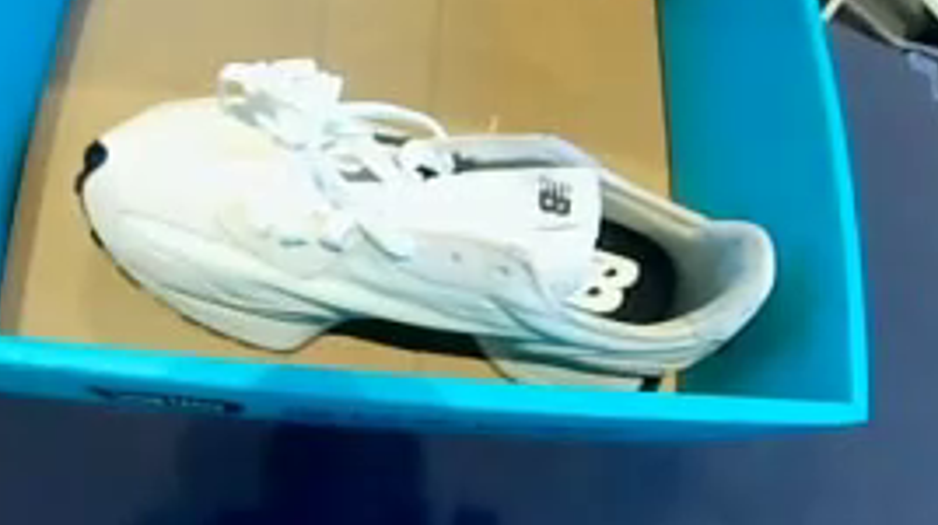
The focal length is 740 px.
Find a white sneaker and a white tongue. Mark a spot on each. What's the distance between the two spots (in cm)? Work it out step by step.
White sneaker: at (281, 211), depth ≈ 27.1 cm
White tongue: at (540, 211), depth ≈ 25.8 cm
Gap in the image plane ≈ 9.5 cm
Depth gap = 27.1 − 25.8 = 1.3 cm
Straight-line distance = √(gap in the image plane² + depth gap²) = √(9.5² + 1.3²) = 9.6 cm
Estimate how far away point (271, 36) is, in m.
0.368
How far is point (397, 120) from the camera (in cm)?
27.6
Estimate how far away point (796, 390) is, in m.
0.293
